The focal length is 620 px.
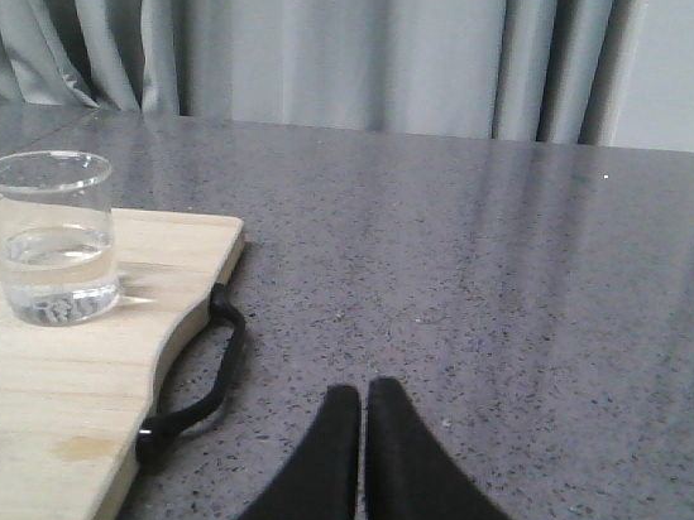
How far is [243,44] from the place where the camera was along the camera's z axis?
683 millimetres

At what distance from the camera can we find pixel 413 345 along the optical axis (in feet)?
0.974

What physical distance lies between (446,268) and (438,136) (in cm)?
33.4

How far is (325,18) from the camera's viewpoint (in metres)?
0.643

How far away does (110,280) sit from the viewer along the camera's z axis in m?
0.276

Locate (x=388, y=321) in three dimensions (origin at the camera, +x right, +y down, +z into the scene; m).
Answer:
(0.021, 0.031, 0.316)

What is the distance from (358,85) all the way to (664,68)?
12.73 inches

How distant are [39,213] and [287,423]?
0.412ft

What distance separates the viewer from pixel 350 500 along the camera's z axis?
0.078m

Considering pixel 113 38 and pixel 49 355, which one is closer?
pixel 49 355

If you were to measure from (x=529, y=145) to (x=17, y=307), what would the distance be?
0.541 meters

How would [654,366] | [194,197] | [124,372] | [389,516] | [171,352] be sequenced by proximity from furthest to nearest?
[194,197] > [654,366] > [171,352] > [124,372] > [389,516]

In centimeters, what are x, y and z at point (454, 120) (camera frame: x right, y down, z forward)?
(11.9, -15.5, 68.2)

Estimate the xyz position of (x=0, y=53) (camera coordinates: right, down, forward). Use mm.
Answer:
(-370, -221, 681)

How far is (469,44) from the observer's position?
64.6 centimetres

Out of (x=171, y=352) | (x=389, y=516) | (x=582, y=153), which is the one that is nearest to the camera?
(x=389, y=516)

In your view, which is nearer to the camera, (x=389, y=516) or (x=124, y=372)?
(x=389, y=516)

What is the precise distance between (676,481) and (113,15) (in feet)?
2.099

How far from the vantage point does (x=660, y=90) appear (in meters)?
0.656

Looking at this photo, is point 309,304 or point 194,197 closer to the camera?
point 309,304

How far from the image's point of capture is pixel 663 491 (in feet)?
0.723

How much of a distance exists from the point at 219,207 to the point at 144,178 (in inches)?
3.41

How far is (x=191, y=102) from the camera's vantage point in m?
0.704
